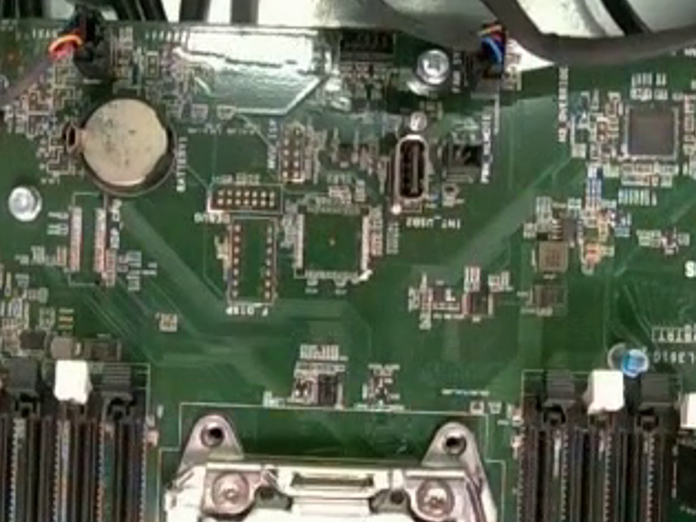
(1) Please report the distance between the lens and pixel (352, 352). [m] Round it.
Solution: roughly 0.21 m
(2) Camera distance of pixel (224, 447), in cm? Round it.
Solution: roughly 20 cm
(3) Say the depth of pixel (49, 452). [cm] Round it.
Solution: roughly 20 cm
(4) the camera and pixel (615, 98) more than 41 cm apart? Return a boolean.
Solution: false
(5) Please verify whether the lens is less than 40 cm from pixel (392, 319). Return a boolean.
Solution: true
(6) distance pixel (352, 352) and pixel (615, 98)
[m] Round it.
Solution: roughly 0.09 m
